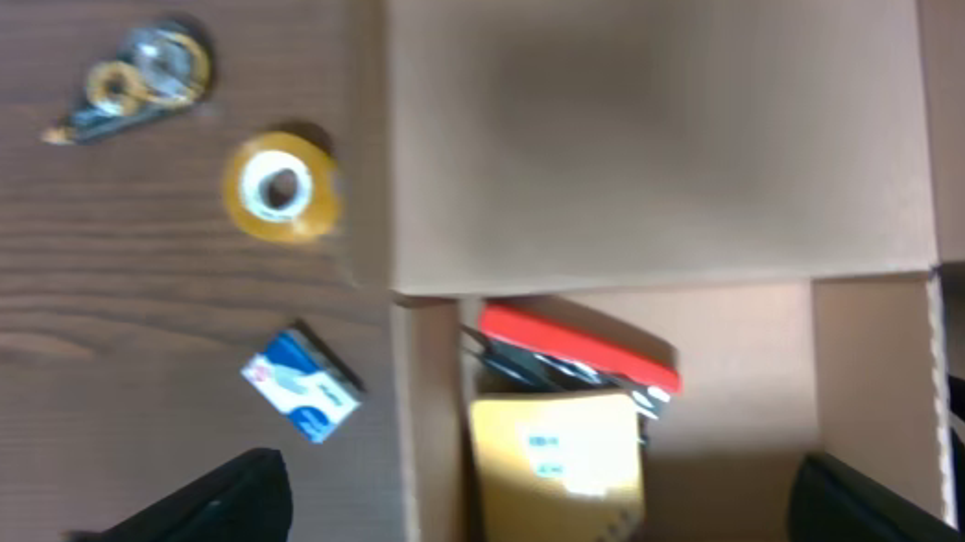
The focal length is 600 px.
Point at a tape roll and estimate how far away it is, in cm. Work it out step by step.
Position in the image: (285, 218)
Edge pixels: (282, 133), (282, 242)
Size in the image = 242 - 133 = 109 px
Physical size ≈ 5.6 cm
Distance = focal length · physical size / size in the image = 600 · 5.6 / 109 = 30.8 cm
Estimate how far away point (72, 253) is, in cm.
32.5
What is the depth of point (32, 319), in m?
0.325
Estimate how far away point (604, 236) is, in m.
0.213
